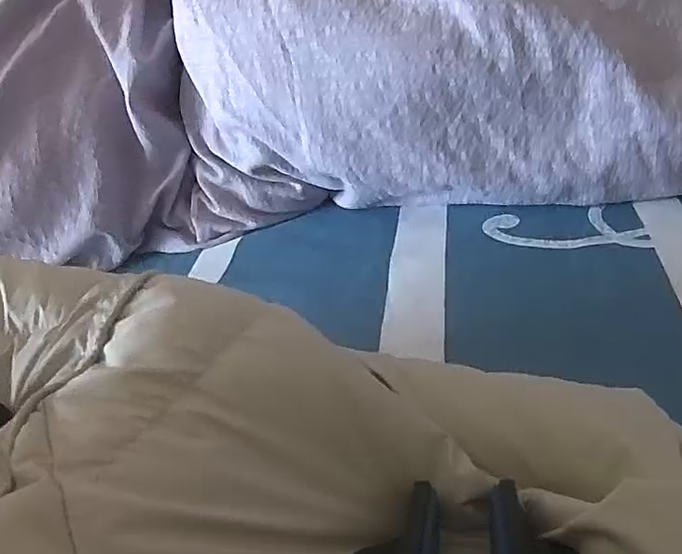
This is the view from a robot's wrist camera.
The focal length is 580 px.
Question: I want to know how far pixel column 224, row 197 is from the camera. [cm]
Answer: 36.3 centimeters.

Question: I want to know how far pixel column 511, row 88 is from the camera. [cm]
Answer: 25.3 centimeters.

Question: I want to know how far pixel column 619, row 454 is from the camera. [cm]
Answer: 11.0 centimeters.

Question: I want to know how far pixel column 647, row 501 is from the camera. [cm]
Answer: 9.5 centimeters.

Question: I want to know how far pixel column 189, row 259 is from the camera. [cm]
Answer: 36.6 centimeters.

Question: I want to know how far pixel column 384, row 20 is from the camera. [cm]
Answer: 25.3 centimeters.

